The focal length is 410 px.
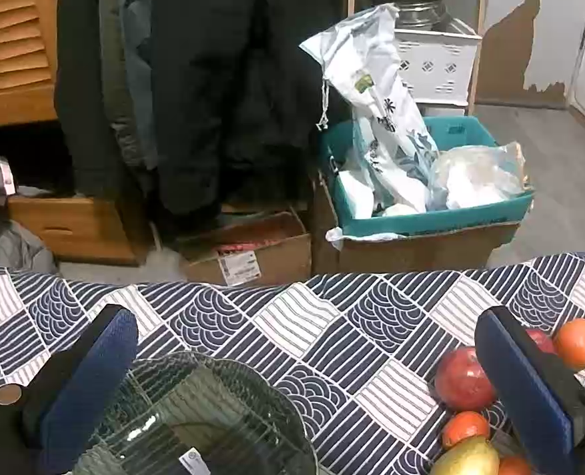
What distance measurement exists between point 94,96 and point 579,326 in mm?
761

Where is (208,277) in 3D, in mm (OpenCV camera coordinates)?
(-170, 83, 821)

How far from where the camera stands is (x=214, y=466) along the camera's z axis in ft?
1.133

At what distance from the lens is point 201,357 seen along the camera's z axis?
418 mm

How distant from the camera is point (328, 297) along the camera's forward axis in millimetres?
465

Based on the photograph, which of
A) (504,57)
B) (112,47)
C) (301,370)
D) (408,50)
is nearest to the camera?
(301,370)

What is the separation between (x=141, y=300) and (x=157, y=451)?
0.183 metres

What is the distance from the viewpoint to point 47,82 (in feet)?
2.087

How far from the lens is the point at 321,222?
2.558 feet

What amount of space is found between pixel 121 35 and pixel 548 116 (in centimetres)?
184.9

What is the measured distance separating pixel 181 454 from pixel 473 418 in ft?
0.919

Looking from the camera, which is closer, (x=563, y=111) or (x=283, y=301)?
(x=283, y=301)

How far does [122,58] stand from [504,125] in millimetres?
1556

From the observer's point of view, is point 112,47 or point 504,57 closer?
point 112,47

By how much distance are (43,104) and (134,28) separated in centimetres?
30.7

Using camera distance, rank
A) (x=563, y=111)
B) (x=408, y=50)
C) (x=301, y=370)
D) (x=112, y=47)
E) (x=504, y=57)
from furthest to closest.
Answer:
(x=563, y=111) → (x=504, y=57) → (x=408, y=50) → (x=112, y=47) → (x=301, y=370)

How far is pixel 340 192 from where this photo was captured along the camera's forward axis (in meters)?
0.655

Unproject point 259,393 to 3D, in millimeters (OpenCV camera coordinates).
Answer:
(-31, 147, 364)

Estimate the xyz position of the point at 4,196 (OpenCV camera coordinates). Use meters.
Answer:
(-0.708, -0.079, 0.821)

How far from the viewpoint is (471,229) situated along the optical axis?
649 mm

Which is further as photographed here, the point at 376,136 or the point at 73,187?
the point at 73,187

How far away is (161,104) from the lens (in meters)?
0.557

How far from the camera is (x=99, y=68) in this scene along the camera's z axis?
55.2 centimetres
